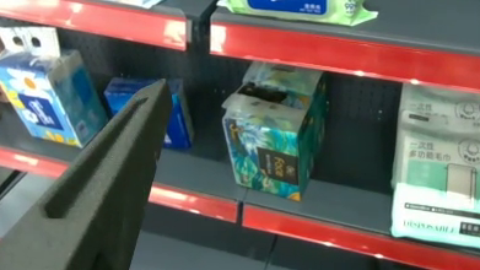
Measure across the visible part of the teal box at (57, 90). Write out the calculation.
True span ≈ 15.5 cm
Edge pixels: (19, 114), (86, 73)
Span in pixels = sqrt((86 - 19)^2 + (114 - 73)^2) = 79 px
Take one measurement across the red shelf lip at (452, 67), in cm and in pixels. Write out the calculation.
True span ≈ 3.8 cm
Edge pixels: (449, 88), (455, 52)
Span in pixels = sqrt((455 - 449)^2 + (88 - 52)^2) = 36 px
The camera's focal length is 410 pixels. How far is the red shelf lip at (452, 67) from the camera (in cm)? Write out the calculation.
Depth = focal length * true span / span in pixels = 410 * 3.8 / 36 = 43.3 cm
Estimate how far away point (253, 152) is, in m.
0.68
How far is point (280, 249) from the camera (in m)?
1.02
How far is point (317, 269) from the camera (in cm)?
99.0
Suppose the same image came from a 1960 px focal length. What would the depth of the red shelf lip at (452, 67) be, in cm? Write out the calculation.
Depth = focal length * true span / span in pixels = 1960 * 3.8 / 36 = 206.9 cm
